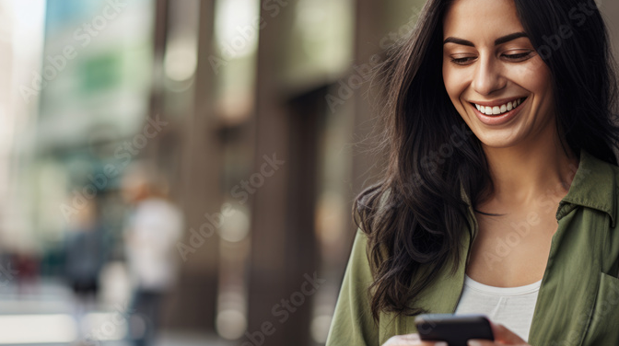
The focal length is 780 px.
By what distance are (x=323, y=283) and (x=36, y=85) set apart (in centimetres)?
3440

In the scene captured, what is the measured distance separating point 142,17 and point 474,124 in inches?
965

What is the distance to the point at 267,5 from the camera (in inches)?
482

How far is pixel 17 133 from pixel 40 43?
20.2 metres

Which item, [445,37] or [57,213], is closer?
[445,37]

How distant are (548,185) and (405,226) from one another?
0.38 m

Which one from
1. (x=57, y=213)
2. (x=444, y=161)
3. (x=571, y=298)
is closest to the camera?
(x=571, y=298)

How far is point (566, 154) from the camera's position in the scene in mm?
2024

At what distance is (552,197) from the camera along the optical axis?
198 cm

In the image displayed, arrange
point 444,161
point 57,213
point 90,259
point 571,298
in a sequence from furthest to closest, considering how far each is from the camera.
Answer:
point 57,213 > point 90,259 > point 444,161 > point 571,298

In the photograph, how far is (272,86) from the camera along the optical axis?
12.1 m

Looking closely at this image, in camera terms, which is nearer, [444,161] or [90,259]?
[444,161]

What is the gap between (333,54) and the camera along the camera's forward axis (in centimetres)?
1014

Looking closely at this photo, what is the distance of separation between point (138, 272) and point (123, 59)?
765 inches

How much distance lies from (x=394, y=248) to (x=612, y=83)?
825mm

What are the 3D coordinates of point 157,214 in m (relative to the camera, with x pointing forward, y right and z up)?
(8.70, -1.68, -0.47)

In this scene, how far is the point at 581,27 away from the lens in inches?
74.5

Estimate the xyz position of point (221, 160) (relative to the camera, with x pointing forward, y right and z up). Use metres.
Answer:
(15.16, -1.71, 0.24)

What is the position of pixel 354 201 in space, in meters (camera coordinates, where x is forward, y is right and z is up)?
(2.19, 0.13, -0.08)

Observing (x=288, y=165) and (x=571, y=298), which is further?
(x=288, y=165)

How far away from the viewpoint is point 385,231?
2.04 m

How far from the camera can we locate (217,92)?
1497 centimetres

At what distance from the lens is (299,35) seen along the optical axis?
11.4 metres
